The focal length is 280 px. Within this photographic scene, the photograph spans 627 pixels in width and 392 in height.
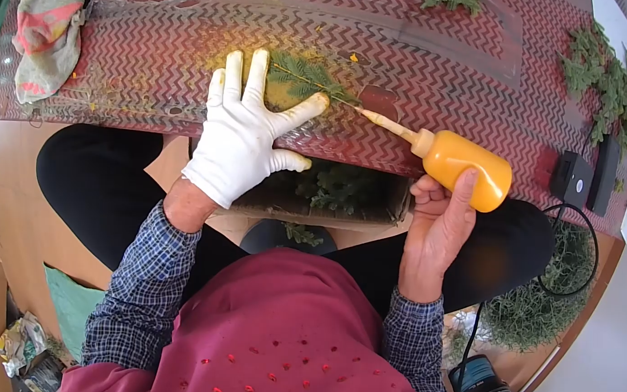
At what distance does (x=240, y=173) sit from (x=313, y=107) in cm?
10.4

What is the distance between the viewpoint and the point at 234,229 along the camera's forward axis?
785 millimetres

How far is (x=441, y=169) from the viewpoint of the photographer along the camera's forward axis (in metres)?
0.268

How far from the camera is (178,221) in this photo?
24.8 centimetres

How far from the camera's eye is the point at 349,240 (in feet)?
2.546

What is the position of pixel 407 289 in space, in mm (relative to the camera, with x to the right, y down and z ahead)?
(112, 108, 303)

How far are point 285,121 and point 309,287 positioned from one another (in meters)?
0.199

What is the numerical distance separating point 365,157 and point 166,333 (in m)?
0.324

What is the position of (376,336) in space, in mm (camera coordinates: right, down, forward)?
(96, 206, 370)

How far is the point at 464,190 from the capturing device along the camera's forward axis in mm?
252

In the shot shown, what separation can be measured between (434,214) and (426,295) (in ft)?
0.306

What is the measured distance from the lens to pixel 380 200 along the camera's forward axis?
605 mm

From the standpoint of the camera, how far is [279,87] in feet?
0.982

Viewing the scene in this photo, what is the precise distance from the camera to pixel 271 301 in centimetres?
30.8

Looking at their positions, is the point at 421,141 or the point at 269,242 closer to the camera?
the point at 421,141

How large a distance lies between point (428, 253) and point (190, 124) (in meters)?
0.310

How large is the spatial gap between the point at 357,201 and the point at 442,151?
309 mm

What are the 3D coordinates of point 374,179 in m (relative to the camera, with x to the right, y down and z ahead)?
(0.123, -0.032, 0.556)

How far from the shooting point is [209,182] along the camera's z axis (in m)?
0.250
